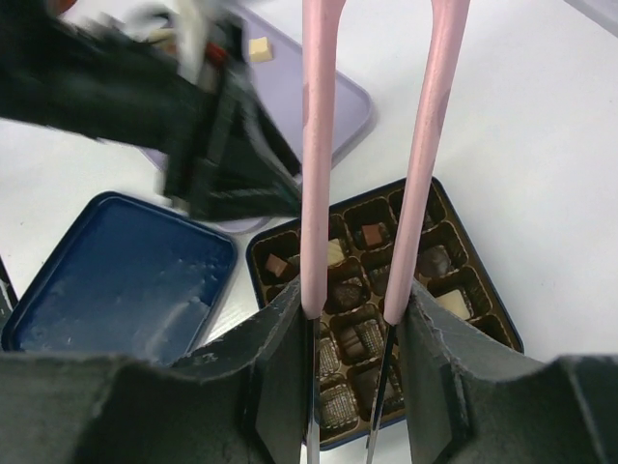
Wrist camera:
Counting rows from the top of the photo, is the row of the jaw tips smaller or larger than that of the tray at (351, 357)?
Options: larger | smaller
smaller
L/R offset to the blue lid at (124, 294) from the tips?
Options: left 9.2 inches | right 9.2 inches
left 9.2 inches
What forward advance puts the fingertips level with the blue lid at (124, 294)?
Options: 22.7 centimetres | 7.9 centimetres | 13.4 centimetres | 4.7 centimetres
13.4 centimetres
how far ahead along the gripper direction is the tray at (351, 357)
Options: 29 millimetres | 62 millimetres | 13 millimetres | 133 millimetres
62 millimetres
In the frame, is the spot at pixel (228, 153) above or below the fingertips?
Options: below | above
above
